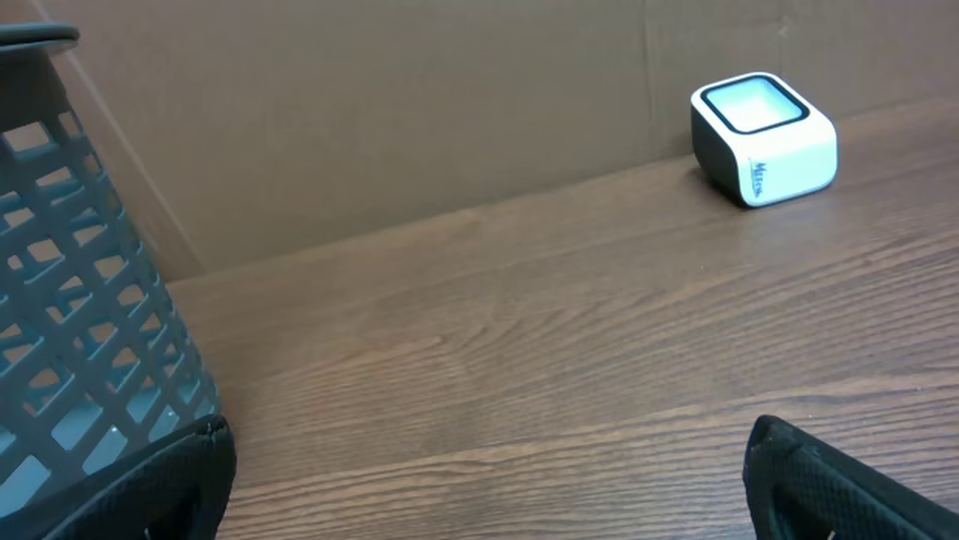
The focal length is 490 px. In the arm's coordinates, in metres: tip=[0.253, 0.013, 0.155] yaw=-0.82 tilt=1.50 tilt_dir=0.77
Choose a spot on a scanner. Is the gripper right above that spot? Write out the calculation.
Scanner: pixel (761, 138)
Spot straight below the gripper: below the image
Offset right in the image: about 0.231 m
Offset up in the image: about 0.362 m
Image right, in the arm's axes = (cos(yaw), sin(yaw)) = (cos(-0.82), sin(-0.82)) = (0.682, -0.731)
Image up, in the arm's axes = (-sin(yaw), cos(yaw)) = (0.731, 0.682)
Move = offset right * image right + offset up * image up = 0.231 * (0.682, -0.731) + 0.362 * (0.731, 0.682) = (0.422, 0.078) m
Target = tip + move = (0.253, 0.013) + (0.422, 0.078) = (0.675, 0.091) m
Distance to move = sqrt(0.422^2 + 0.078^2) = 0.429 m
Lined up (within 0.02 m)? 0.429 >= 0.02, so no
